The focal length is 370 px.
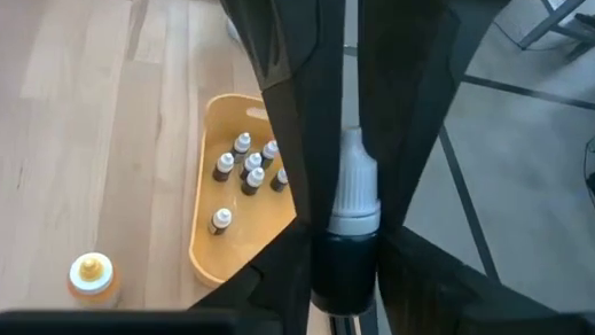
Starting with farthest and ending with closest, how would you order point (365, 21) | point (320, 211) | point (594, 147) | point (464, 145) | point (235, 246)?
point (594, 147)
point (464, 145)
point (235, 246)
point (365, 21)
point (320, 211)

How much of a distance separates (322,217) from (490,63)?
9.337ft

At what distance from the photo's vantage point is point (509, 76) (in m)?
2.530

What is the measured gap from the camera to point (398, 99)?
9.1 cm

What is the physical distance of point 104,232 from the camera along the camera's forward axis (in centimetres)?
36.8

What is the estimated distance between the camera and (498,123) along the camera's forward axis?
2208 millimetres

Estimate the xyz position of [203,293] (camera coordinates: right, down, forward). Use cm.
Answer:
(-9.5, 12.7, 37.6)

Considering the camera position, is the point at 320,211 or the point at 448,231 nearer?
the point at 320,211

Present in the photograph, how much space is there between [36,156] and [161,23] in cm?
24.9

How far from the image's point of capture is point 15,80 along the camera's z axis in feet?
1.329

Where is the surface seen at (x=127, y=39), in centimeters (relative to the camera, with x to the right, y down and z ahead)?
(-22.2, -16.7, 48.7)

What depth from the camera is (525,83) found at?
2568 mm

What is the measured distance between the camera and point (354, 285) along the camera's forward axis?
0.095m

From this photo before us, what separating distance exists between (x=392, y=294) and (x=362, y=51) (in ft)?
0.223

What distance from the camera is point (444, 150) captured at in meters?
1.907

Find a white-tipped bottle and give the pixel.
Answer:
(353, 187)

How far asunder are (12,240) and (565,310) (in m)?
2.145

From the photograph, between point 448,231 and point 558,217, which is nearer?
point 448,231
